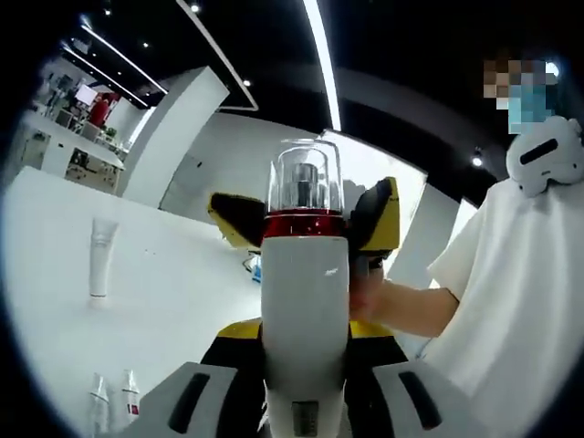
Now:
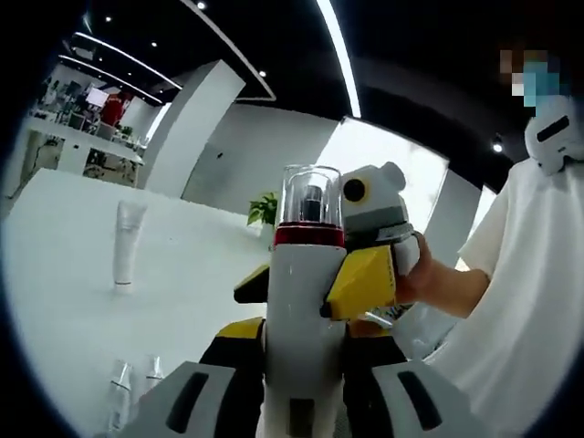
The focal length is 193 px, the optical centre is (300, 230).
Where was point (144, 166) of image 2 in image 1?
[125, 171]
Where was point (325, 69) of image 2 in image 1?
[309, 82]
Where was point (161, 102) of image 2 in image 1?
[147, 105]
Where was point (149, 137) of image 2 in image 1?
[132, 141]
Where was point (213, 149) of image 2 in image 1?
[192, 158]
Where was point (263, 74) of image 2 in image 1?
[247, 83]
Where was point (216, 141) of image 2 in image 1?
[196, 150]
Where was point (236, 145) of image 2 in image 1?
[216, 155]
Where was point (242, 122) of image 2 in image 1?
[223, 131]
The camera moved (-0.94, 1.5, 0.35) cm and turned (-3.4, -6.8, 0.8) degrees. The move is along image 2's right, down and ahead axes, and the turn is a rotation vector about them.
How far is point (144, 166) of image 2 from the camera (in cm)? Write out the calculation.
Same point in image 1: (125, 171)
Lens distortion: too large to triangulate
Depth ≈ 198.0 cm
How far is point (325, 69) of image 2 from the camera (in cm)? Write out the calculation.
Same point in image 1: (309, 82)
Lens distortion: too large to triangulate
Depth ≈ 192.4 cm
